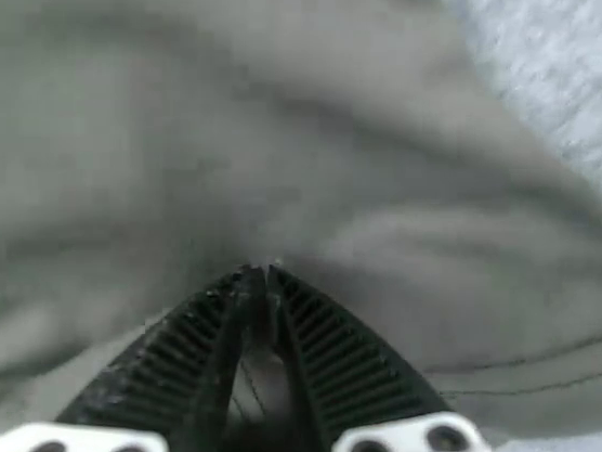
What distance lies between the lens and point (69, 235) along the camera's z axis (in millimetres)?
130

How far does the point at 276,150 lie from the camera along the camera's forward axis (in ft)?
0.405

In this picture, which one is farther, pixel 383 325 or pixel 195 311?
pixel 383 325

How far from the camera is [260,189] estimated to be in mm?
128

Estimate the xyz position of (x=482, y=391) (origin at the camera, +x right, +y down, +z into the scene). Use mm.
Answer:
(55, 51, 153)

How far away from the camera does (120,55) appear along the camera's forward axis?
0.372ft

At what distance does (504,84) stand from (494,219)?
35 mm

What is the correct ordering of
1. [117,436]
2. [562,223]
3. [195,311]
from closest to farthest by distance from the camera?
[117,436] < [195,311] < [562,223]

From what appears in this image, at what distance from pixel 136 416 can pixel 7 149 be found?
78 mm

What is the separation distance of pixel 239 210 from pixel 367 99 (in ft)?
0.144

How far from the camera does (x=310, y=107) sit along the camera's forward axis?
0.387 feet

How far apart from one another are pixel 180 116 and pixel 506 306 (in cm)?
10.4

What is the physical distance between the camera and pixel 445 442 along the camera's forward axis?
7.9 cm

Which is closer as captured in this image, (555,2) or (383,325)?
(555,2)

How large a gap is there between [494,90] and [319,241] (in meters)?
0.059

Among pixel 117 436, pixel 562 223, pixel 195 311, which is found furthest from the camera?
pixel 562 223

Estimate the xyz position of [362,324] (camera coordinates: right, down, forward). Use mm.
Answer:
(14, 22, 109)

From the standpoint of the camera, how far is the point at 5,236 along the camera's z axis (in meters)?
0.129

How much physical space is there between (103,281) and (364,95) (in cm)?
8.7

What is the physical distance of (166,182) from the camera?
4.98 inches

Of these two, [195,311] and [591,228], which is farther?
[591,228]

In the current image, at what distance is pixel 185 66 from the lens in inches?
4.52

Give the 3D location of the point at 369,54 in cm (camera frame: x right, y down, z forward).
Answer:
(1.6, -3.9, 11.3)
